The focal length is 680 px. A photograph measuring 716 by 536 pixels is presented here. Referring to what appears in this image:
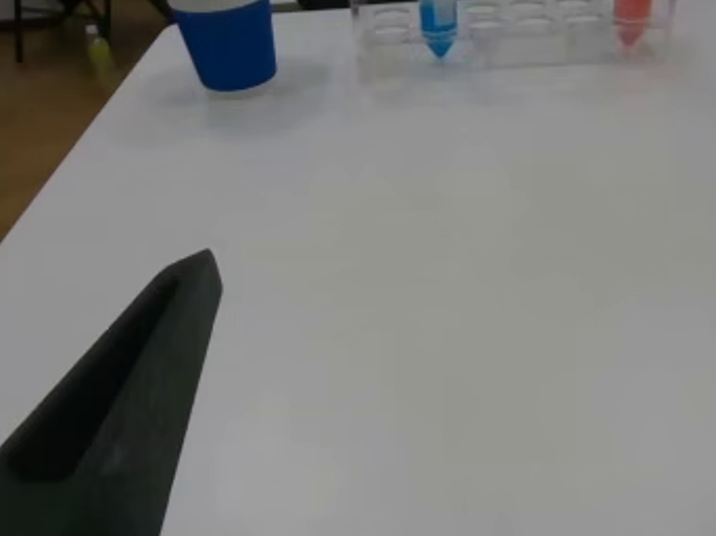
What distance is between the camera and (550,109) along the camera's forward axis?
46.1 cm

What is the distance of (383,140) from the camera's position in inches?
17.78

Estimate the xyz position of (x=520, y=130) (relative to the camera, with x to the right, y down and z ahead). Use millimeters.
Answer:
(109, -91, 445)

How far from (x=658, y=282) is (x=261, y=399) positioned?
0.196 meters

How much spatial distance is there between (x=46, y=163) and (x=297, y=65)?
1715mm

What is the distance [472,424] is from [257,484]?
8.7 centimetres

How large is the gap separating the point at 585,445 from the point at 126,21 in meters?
3.112

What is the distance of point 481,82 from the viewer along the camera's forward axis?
1.651ft

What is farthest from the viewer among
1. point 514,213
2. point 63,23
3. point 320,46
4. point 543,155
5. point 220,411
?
point 63,23

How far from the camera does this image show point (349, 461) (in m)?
0.262

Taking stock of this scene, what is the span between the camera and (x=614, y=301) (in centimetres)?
31.1

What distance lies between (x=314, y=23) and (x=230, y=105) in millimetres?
163

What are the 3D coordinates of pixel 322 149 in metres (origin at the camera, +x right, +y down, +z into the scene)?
(-0.021, -0.078, 0.453)

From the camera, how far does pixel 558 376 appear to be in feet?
0.919

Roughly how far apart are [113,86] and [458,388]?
2.334m

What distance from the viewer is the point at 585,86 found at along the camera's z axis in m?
0.483

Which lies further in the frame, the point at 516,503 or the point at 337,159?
the point at 337,159

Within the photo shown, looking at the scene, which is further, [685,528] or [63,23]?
[63,23]

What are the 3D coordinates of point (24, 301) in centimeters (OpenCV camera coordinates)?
(-17.1, 1.8, 36.7)

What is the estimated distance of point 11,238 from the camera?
0.414 meters

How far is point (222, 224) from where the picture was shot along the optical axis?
398mm

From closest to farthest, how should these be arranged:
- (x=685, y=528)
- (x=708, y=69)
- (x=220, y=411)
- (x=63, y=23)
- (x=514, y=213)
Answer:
(x=685, y=528)
(x=220, y=411)
(x=514, y=213)
(x=708, y=69)
(x=63, y=23)

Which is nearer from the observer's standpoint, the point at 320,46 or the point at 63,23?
the point at 320,46
